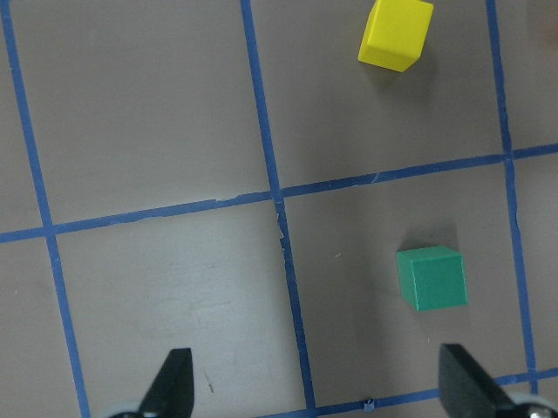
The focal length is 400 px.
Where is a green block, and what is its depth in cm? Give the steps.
Location: (432, 283)
Edge pixels: (400, 282), (464, 273)
Span in the image = √((464 − 400)² + (282 − 273)²) = 65 px
Physical span ≈ 6.0 cm
Distance from the camera = focal length × physical span / span in the image = 400 × 6.0 / 65 = 36.9 cm
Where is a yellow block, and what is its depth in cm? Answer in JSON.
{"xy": [398, 23], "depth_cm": 35.5}
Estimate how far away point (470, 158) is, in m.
0.413
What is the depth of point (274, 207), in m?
0.415
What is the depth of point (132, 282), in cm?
41.9
